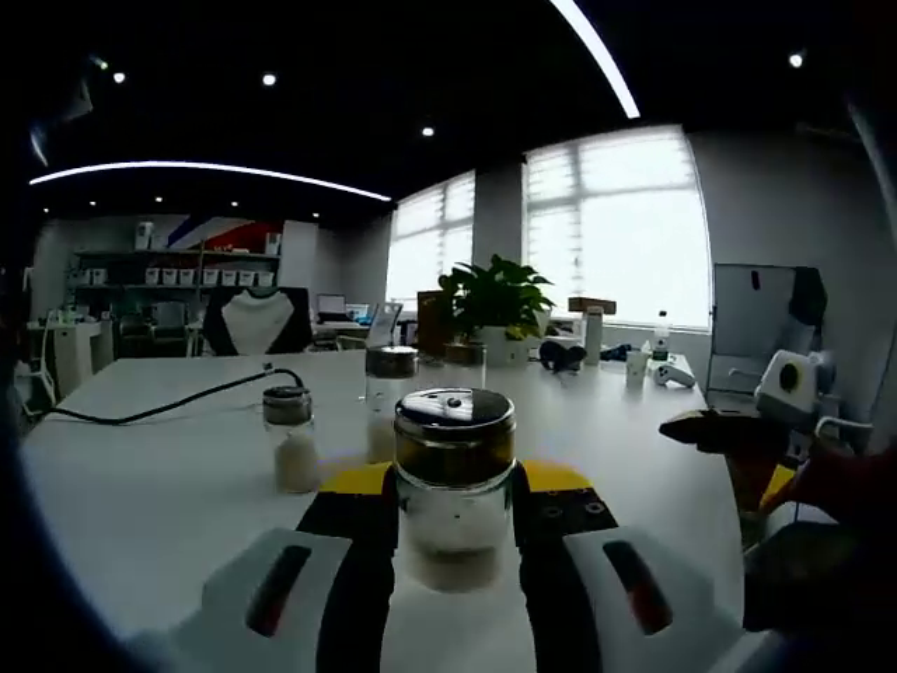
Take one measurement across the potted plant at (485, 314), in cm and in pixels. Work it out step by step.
Real span ~ 33.9 cm
Endpoints: (452, 323), (548, 299)
Span in pixels = sqrt((548 - 452)**2 + (323 - 299)**2) = 99 px
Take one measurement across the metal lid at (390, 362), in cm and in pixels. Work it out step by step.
Real span ~ 4.8 cm
Endpoints: (366, 362), (416, 362)
Span in pixels = 416 - 366 = 50 px
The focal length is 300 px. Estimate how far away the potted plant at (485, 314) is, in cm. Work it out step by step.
Distance from the camera = focal length * real span / span in pixels = 300 * 33.9 / 99 = 102.7 cm
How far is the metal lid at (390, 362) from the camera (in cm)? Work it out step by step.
Distance from the camera = focal length * real span / span in pixels = 300 * 4.8 / 50 = 28.8 cm
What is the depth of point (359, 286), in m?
4.866
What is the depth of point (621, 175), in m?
1.975
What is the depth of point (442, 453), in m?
0.087
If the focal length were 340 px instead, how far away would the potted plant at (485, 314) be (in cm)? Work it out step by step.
Distance from the camera = focal length * real span / span in pixels = 340 * 33.9 / 99 = 116.4 cm
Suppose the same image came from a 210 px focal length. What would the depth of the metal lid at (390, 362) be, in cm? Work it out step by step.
Distance from the camera = focal length * real span / span in pixels = 210 * 4.8 / 50 = 20.2 cm
